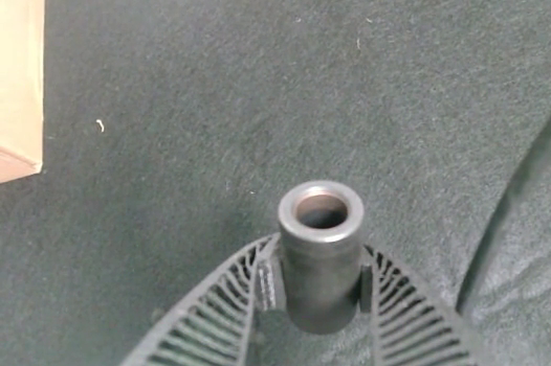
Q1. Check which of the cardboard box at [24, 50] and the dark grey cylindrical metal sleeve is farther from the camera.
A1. cardboard box

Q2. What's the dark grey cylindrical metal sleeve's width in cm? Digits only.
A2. 1.9

